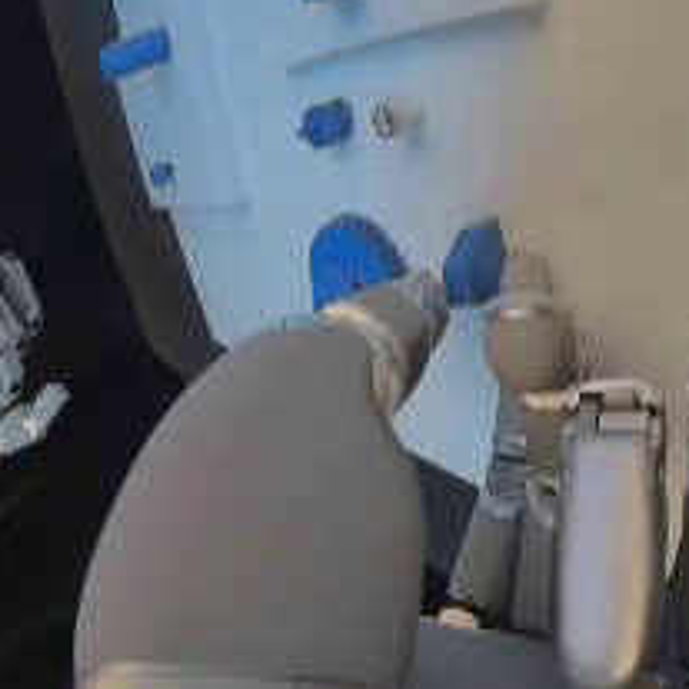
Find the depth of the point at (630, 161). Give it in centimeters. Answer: 9.7 cm
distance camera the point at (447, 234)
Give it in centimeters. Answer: 15.5 cm
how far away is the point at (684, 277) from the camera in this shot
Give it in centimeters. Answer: 9.7 cm
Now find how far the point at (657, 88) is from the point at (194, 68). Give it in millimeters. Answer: 220 mm
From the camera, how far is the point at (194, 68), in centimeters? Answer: 22.4 cm
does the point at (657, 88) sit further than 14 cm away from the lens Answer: Nope
